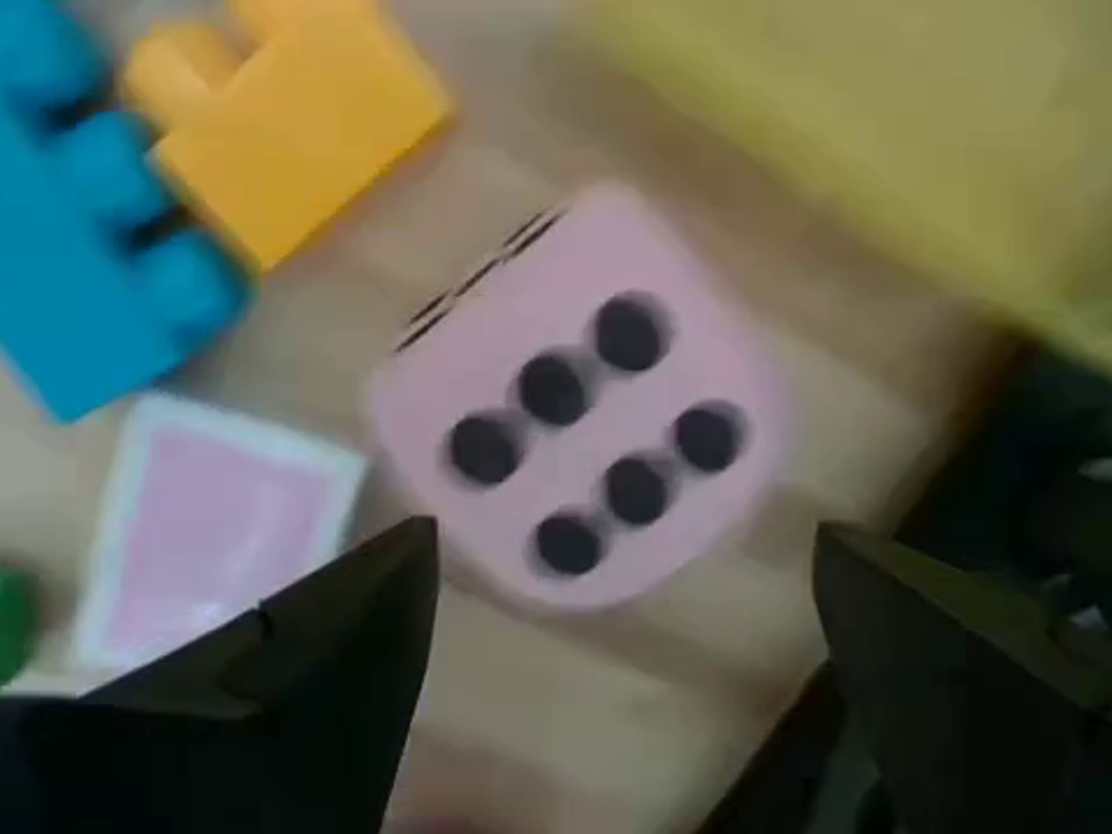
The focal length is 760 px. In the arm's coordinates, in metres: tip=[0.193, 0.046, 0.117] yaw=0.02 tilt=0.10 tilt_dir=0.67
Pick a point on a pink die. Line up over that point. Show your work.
Pink die: at (571, 429)
Where the gripper would land: (587, 434)
Offset right in the picture ≈ -0.004 m
Offset up in the picture ≈ 0.001 m
Picture right, in the arm's axes = (cos(yaw), sin(yaw)) = (cos(0.02), sin(0.02)) = (1.000, 0.020)
Picture up, in the arm's axes = (-sin(yaw), cos(yaw)) = (-0.020, 1.000)
Move = offset right × picture right + offset up × picture up = -0.004 × (1.000, 0.020) + 0.001 × (-0.020, 1.000) = (-0.004, 0.001) m
New position = tip + move = (0.193, 0.046) + (-0.004, 0.001) = (0.189, 0.047) m
Length of the move = √((-0.004)² + 0.001²) = 0.004 m
Lined up already (within 0.02 m)? 0.004 < 0.02, so yes
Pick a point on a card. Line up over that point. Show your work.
Card: at (214, 545)
Where the gripper would land: (587, 434)
Offset right in the picture ≈ -0.103 m
Offset up in the picture ≈ -0.051 m
Picture right, in the arm's axes = (cos(yaw), sin(yaw)) = (cos(0.02), sin(0.02)) = (1.000, 0.020)
Picture up, in the arm's axes = (-sin(yaw), cos(yaw)) = (-0.020, 1.000)
Move = offset right × picture right + offset up × picture up = -0.103 × (1.000, 0.020) + (-0.051) × (-0.020, 1.000) = (-0.102, -0.053) m
New position = tip + move = (0.193, 0.046) + (-0.102, -0.053) = (0.091, -0.007) m
Length of the move = √((-0.102)² + (-0.053)²) = 0.115 m
Lined up already (within 0.02 m)? 0.115 ≥ 0.02, so no
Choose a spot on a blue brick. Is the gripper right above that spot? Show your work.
Blue brick: at (17, 209)
Where the gripper would land: (587, 434)
Offset right in the picture ≈ -0.132 m
Offset up in the picture ≈ 0.046 m
Picture right, in the arm's axes = (cos(yaw), sin(yaw)) = (cos(0.02), sin(0.02)) = (1.000, 0.020)
Picture up, in the arm's axes = (-sin(yaw), cos(yaw)) = (-0.020, 1.000)
Move = offset right × picture right + offset up × picture up = -0.132 × (1.000, 0.020) + 0.046 × (-0.020, 1.000) = (-0.133, 0.043) m
New position = tip + move = (0.193, 0.046) + (-0.133, 0.043) = (0.060, 0.089) m
Length of the move = √((-0.133)² + 0.043²) = 0.140 m
Lined up (within 0.02 m)? 0.140 ≥ 0.02, so no
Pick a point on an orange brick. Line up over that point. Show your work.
Orange brick: at (293, 105)
Where the gripper would land: (587, 434)
Offset right in the picture ≈ -0.067 m
Offset up in the picture ≈ 0.069 m
Picture right, in the arm's axes = (cos(yaw), sin(yaw)) = (cos(0.02), sin(0.02)) = (1.000, 0.020)
Picture up, in the arm's axes = (-sin(yaw), cos(yaw)) = (-0.020, 1.000)
Move = offset right × picture right + offset up × picture up = -0.067 × (1.000, 0.020) + 0.069 × (-0.020, 1.000) = (-0.068, 0.068) m
New position = tip + move = (0.193, 0.046) + (-0.068, 0.068) = (0.125, 0.114) m
Length of the move = √((-0.068)² + 0.068²) = 0.096 m
Lined up already (within 0.02 m)? 0.096 ≥ 0.02, so no
